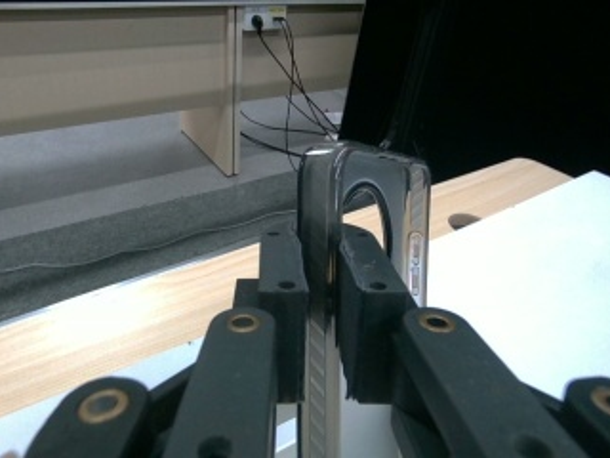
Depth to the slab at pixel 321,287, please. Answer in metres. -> 0.100 metres.
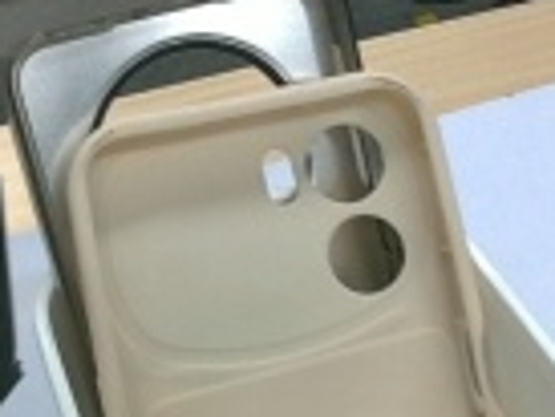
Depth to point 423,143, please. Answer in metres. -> 0.199 metres.
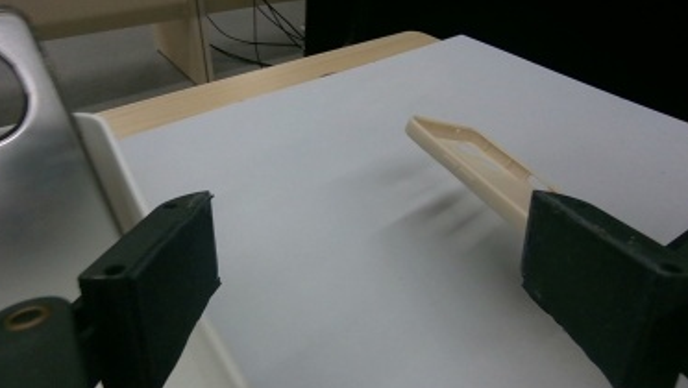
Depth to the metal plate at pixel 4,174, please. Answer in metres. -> 0.197 metres.
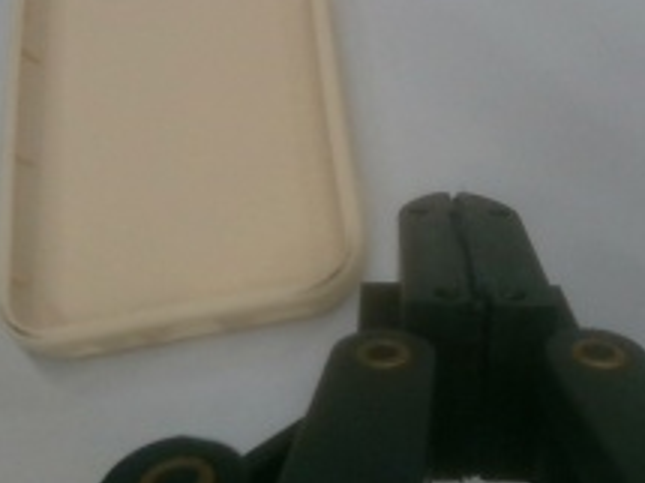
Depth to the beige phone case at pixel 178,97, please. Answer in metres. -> 0.173 metres.
